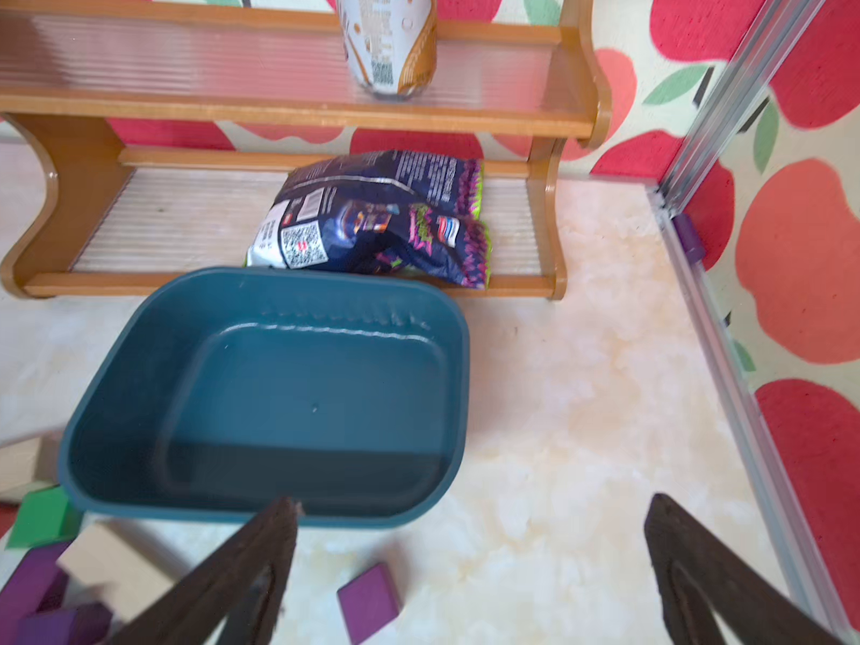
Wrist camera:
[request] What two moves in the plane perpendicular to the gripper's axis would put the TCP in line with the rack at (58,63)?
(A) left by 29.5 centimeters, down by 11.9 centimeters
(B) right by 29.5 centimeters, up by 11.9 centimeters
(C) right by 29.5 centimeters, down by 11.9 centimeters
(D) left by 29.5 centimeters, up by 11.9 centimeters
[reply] D
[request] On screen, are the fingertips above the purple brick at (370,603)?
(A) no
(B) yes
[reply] B
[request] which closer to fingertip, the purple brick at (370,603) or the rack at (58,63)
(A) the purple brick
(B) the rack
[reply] A
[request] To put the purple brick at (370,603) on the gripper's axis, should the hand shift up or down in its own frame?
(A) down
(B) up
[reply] A
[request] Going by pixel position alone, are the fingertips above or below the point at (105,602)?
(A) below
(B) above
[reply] B
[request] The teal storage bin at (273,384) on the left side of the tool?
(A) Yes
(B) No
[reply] A
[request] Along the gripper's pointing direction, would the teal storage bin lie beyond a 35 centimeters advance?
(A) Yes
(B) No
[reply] B
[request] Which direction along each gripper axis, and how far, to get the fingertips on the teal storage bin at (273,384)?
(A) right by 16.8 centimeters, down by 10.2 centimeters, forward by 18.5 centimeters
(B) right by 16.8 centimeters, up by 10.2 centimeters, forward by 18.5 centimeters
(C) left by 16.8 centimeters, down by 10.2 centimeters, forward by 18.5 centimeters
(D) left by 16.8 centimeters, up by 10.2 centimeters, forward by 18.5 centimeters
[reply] C
